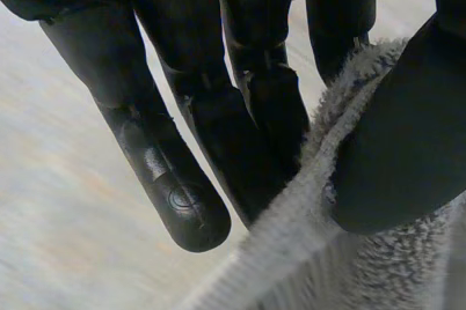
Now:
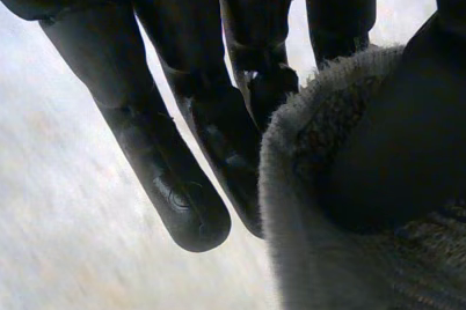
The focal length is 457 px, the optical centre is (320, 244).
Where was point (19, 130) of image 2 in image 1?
out of view
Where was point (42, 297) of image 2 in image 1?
out of view
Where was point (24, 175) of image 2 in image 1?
out of view
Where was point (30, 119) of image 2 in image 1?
out of view
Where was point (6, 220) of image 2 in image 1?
out of view
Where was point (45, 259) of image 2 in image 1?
out of view
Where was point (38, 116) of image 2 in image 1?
out of view
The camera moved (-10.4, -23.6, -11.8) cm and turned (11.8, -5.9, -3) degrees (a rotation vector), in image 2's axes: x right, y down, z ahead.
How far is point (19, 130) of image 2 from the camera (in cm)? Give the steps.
Match in image 1: out of view, so can't triangulate
Depth ~ 77.1 cm
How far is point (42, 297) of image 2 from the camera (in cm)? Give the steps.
Match in image 1: out of view, so can't triangulate
Depth ~ 73.3 cm
